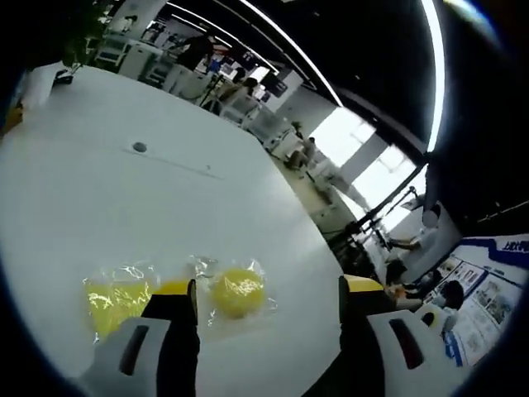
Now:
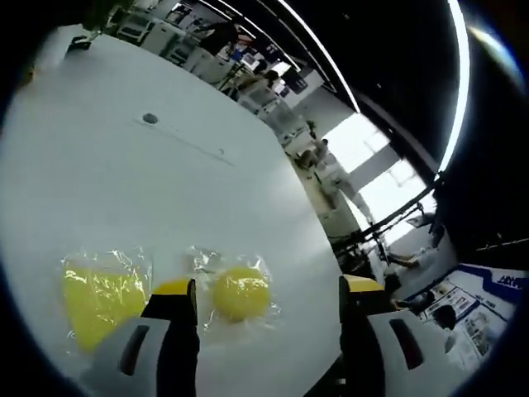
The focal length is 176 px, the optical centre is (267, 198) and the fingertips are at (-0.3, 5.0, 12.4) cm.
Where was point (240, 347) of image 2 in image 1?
[240, 343]
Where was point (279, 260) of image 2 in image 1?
[274, 260]
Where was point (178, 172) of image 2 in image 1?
[171, 192]
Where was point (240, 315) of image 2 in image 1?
[240, 313]
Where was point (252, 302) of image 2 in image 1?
[250, 300]
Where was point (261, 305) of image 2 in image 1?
[258, 302]
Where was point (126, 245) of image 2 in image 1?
[134, 258]
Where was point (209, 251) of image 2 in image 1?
[207, 258]
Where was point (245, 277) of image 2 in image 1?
[241, 278]
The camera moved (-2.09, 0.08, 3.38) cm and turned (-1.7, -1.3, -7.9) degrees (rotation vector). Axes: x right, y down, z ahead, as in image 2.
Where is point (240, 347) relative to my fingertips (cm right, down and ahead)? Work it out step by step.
Same point in image 1: (240, 343)
Lens distortion: too large to triangulate
Depth ≈ 17.7 cm
Right of the camera ≈ -3.9 cm
Down from the camera ≈ 20.8 cm
From the fingertips = (right, down, depth) − fingertips = (-3.9, 20.8, 17.7) − (-0.3, 5.0, 12.4) = (-3.6, 15.8, 5.3) cm
Between the fingers? no
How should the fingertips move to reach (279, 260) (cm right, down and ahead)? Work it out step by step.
Same point in image 1: (274, 260)
Lens distortion: small
With the camera's turn undone = (274, 260) rotated by (1.7, 1.3, 7.9) degrees = (270, 255)
Parallax in x = 270 − 279 = -9 px, too small to triangulate
Depth ≈ 37.0 cm
Right of the camera ≈ 2.6 cm
Down from the camera ≈ 13.5 cm
From the fingertips = (right, down, depth) − fingertips = (2.6, 13.5, 37.0) − (-0.3, 5.0, 12.4) = (2.9, 8.5, 24.6) cm
Between the fingers? no
